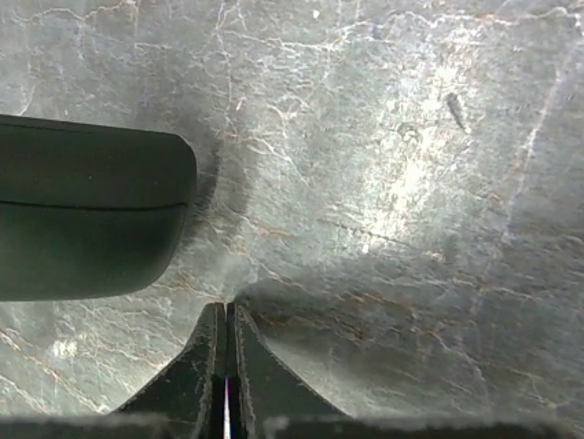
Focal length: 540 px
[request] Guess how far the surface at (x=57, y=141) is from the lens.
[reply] Around 126 mm
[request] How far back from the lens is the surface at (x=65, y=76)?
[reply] Around 171 mm
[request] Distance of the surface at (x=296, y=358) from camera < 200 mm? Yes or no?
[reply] Yes
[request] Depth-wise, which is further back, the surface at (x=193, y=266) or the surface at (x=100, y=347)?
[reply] The surface at (x=100, y=347)
